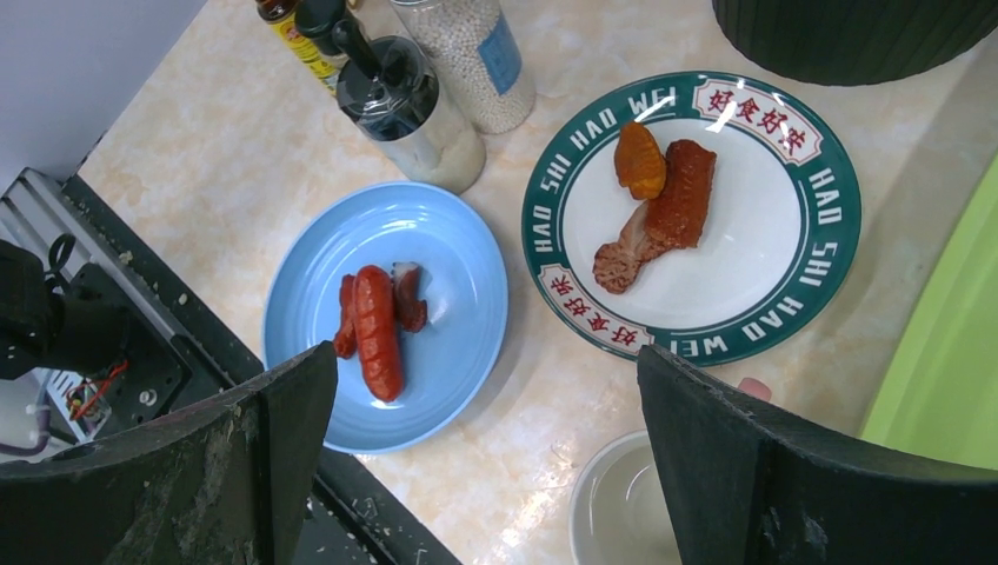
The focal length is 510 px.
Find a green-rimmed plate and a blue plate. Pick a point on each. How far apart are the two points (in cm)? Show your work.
Green-rimmed plate: pixel (722, 297), depth ≈ 31.0 cm
Blue plate: pixel (400, 220), depth ≈ 39.7 cm
Difference in the image plane ≈ 22.1 cm
Depth difference = 39.7 - 31.0 = 8.7 cm
Straight-line distance = sqrt(difference in the image plane^2 + depth difference^2) = sqrt(22.1^2 + 8.7^2) = 23.8 cm
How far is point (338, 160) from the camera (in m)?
0.451
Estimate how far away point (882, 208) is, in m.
0.301
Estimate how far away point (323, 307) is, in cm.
40.2
